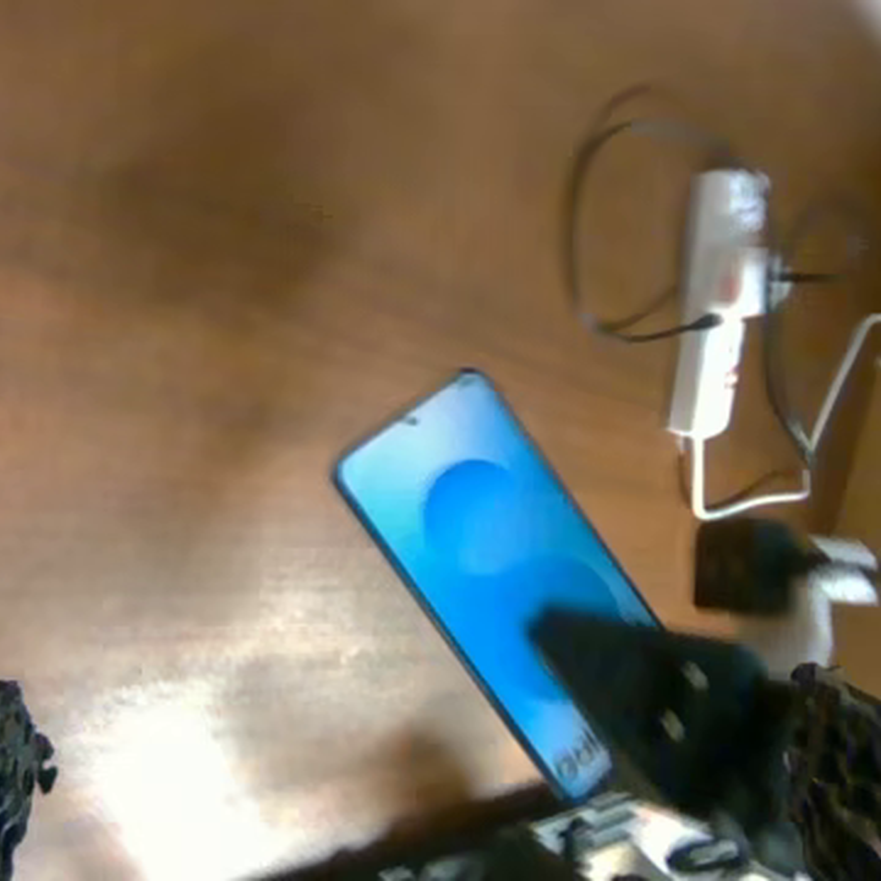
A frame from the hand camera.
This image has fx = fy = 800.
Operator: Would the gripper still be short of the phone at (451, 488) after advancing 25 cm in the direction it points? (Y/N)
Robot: N
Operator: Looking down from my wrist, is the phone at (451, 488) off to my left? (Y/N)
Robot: N
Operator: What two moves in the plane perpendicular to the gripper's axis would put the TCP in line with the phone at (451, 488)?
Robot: 1.3 cm to the right / 7.7 cm down
